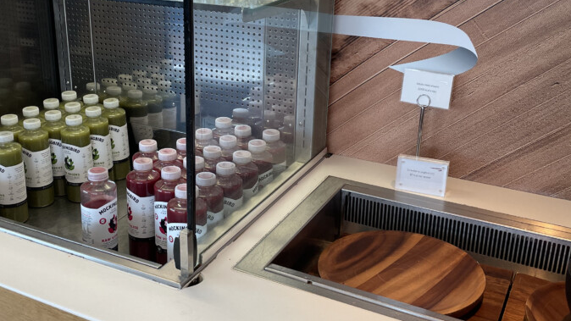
* **est. distance the red juice bottle at (142, 208) to the curved white paper strip at (414, 34):** 0.60 m.
* **viewer distance to the red juice bottle at (142, 208):** 1.42 m.
* **less depth (the round wooden platter at (407, 269) vs the point at (371, 114)):** The round wooden platter at (407, 269).
* **lens-to-point at (143, 94) distance:** 1.78 m.
* **the curved white paper strip depth:** 1.57 m.
* **3D dist the metal vent grille at (462, 233) to the round wooden platter at (407, 269):** 0.18 m.
